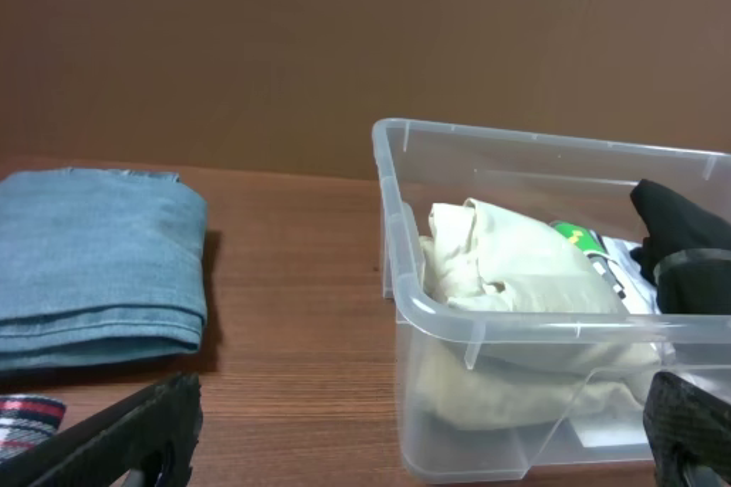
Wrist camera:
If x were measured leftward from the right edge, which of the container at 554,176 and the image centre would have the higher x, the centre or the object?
The centre.
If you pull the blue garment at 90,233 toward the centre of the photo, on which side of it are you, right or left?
Right.
